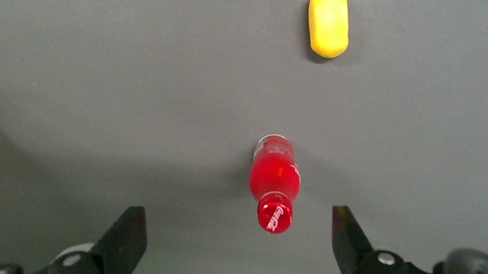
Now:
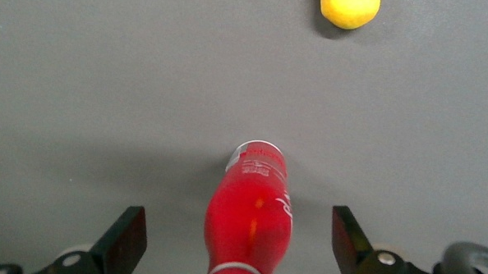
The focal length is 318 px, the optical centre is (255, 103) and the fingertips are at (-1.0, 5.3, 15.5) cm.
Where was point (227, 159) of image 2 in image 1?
[252, 149]
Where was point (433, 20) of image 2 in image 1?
[386, 47]
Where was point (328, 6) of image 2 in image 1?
[315, 45]
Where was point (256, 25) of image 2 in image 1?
[268, 56]
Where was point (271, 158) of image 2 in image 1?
[284, 146]
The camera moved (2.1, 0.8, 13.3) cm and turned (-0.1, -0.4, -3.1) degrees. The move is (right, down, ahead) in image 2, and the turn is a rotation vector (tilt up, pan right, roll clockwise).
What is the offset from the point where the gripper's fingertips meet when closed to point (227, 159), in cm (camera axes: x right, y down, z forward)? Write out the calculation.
Match in image 1: (252, 149)
Lens distortion: small
Corrected for the turn = (252, 149) rotated by (0.1, 0.4, 3.1) degrees = (252, 148)
Parallax in x = 252 - 227 = 25 px
Pixels from centre = 252 - 255 = -3 px
Depth = (focal length × move right - pixels from centre × move ahead) / parallax = (318 × 2.1 - (-3) × 13.3) / 25 = (667.8 - (-39.9)) / 25 = 707.7 / 25 = 28.3 cm
Right of the camera = (x - centre x) × depth / focal length = (227 - 255) × 28.3 / 318 = -2.5 cm
Down from the camera = (y - centre y) × depth / focal length = (159 - 103) × 28.3 / 318 = 5.0 cm
From the fingertips = (right, down, depth) - fingertips = (-2.5, 5.0, 28.3) - (-1.0, 5.3, 15.5) = (-1.5, -0.3, 12.8) cm
Between the fingers? no
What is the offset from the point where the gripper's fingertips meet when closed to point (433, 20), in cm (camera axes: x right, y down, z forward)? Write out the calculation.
Match in image 1: (386, 47)
Lens distortion: small
Corrected for the turn = (386, 47) rotated by (0.1, 0.4, 3.1) degrees = (392, 54)
Parallax in x = 392 - 433 = -41 px
Pixels from centre = 392 - 255 = 137 px
Depth = (focal length × move right - pixels from centre × move ahead) / parallax = (318 × 2.1 - 137 × 13.3) / (-41) = (667.8 - 1822.1) / (-41) = -1154.3 / (-41) = 28.2 cm
Right of the camera ≈ 15.9 cm
Down from the camera ≈ -7.6 cm
From the fingertips = (right, down, depth) - fingertips = (15.9, -7.6, 28.2) - (-1.0, 5.3, 15.5) = (16.9, -12.9, 12.7) cm
Between the fingers? no
